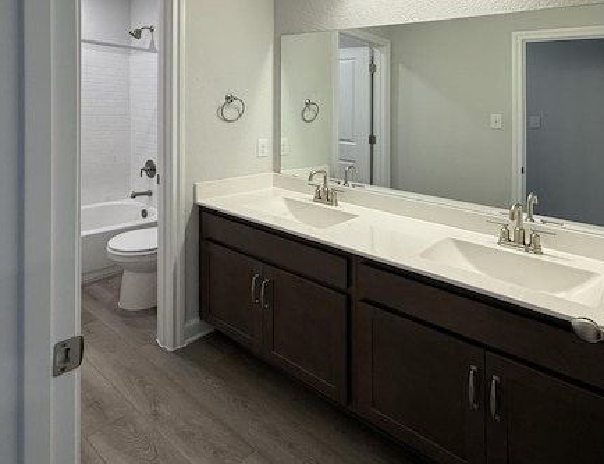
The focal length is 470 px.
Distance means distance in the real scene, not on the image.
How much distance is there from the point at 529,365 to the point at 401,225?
3.14ft

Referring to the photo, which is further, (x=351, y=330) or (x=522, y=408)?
(x=351, y=330)

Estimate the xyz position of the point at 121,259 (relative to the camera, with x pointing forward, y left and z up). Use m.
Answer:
(3.08, 1.17, -0.18)

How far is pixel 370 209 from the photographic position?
251cm

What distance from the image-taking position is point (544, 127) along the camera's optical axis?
191 centimetres

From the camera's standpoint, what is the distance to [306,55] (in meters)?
2.74

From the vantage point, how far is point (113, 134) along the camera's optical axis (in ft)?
13.8

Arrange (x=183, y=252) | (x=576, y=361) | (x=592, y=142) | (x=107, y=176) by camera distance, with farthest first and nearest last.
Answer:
(x=107, y=176) > (x=183, y=252) > (x=592, y=142) > (x=576, y=361)

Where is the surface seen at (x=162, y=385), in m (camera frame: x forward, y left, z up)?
(2.32, 0.67, -0.73)

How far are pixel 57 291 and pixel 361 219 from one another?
177 cm

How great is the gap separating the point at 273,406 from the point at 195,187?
121 centimetres

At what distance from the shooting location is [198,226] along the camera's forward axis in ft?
8.72

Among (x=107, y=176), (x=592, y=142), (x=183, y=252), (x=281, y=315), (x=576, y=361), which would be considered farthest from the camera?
(x=107, y=176)

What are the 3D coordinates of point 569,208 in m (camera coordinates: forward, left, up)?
(1.85, -1.06, 0.10)

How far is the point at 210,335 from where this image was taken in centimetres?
282

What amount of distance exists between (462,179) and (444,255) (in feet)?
1.43

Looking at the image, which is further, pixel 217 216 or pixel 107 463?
pixel 217 216

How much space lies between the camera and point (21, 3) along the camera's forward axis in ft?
1.96

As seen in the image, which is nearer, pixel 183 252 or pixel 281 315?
pixel 281 315

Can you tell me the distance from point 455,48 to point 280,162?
4.16ft

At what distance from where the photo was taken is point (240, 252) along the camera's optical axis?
7.85 ft

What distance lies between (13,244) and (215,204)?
1.94 meters

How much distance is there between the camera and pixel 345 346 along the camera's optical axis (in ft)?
6.30
